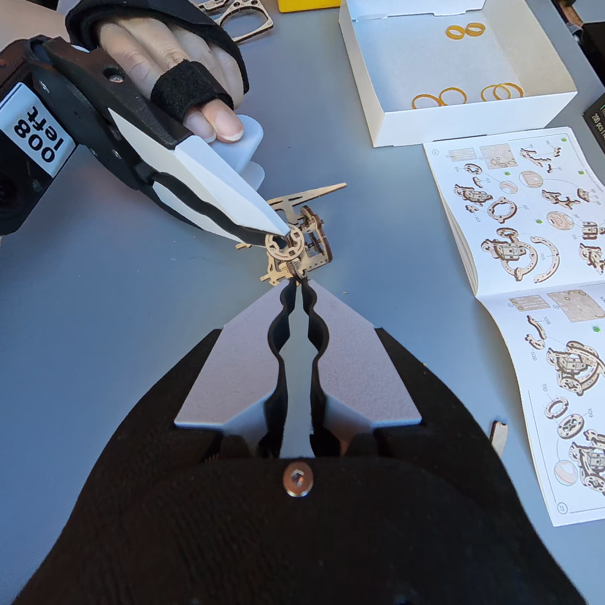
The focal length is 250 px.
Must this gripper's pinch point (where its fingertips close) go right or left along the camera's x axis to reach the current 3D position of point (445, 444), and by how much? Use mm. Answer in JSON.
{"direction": "right", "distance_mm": 35}

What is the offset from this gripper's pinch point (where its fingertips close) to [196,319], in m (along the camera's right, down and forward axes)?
(-0.079, 0.026, 0.041)

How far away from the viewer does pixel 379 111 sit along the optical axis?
0.213m

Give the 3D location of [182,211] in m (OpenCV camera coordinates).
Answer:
(-0.083, -0.063, 0.175)

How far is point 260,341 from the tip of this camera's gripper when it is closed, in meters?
0.070

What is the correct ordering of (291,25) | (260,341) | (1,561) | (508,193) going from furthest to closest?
(291,25)
(508,193)
(1,561)
(260,341)

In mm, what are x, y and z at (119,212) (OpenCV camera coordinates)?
(-159, -78, 221)

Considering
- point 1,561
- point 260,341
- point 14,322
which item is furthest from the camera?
point 14,322

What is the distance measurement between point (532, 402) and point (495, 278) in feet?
0.291

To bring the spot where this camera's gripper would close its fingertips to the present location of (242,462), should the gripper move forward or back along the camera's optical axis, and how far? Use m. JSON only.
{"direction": "back", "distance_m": 0.100}

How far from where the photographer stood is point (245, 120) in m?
0.149

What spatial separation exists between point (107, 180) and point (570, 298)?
39.4 centimetres

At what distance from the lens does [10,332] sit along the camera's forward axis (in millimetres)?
191

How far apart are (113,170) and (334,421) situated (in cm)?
22.2

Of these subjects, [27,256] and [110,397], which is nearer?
[110,397]

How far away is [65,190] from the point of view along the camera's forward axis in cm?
22.7

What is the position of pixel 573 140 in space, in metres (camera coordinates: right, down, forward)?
(0.253, -0.151, 0.238)

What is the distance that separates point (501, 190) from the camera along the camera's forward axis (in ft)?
0.729

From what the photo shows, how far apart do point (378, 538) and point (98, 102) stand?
0.648ft

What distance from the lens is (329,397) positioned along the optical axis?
0.231 ft

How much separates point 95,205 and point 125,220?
3.3 centimetres

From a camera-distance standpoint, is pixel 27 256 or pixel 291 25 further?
pixel 291 25

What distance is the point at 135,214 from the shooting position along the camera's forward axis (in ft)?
0.722

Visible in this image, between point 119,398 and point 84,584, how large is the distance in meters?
0.171

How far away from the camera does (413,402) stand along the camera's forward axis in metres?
0.069

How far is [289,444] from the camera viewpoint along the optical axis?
170 mm

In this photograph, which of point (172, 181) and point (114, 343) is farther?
point (114, 343)
